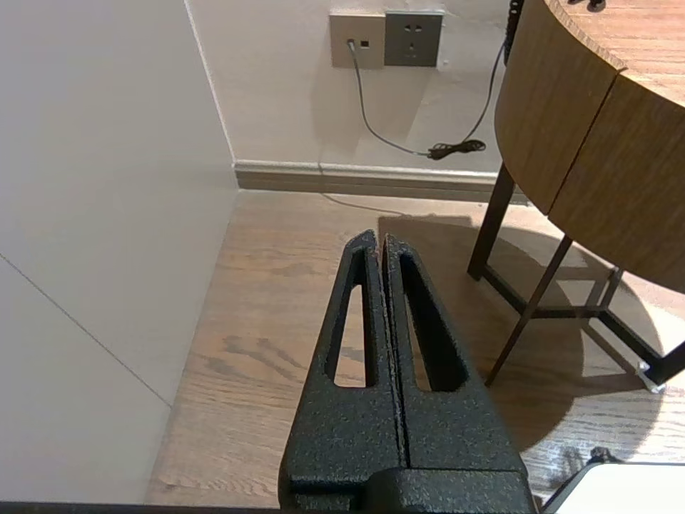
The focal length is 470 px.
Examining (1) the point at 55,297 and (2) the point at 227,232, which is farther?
(2) the point at 227,232

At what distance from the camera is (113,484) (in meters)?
0.723

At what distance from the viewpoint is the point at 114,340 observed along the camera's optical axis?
69.6cm

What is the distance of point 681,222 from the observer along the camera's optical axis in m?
0.346

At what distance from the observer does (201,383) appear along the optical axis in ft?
2.970

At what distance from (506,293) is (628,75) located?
0.683 meters

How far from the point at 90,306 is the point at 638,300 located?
1.024 meters

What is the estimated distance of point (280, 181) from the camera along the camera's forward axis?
3.781 feet

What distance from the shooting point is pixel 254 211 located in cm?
117.5

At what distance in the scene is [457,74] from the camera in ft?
2.883

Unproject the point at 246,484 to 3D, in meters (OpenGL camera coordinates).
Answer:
(-0.166, -0.391, -0.786)

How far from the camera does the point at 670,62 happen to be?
313mm

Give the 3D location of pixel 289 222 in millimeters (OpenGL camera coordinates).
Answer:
(-134, 86, -1145)

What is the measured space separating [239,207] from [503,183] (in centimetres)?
65.3

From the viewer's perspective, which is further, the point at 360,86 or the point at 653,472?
the point at 360,86

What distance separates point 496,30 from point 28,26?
698 mm

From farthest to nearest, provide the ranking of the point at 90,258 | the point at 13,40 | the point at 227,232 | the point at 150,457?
the point at 227,232, the point at 150,457, the point at 90,258, the point at 13,40

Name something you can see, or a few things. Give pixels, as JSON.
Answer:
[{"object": "thin cable", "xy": [377, 132]}]
